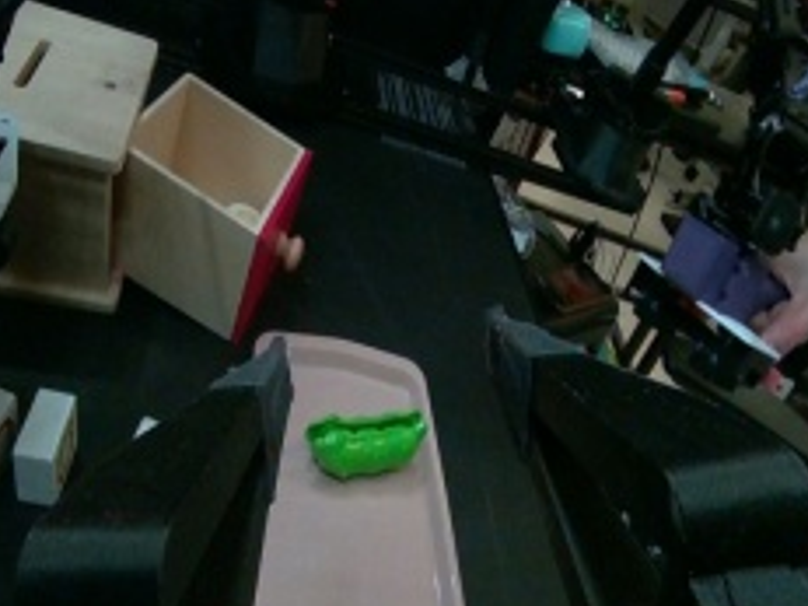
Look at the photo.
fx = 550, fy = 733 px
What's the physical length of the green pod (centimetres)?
about 8.1cm
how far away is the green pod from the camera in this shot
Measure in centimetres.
about 39.1cm
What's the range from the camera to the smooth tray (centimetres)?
about 36.3cm
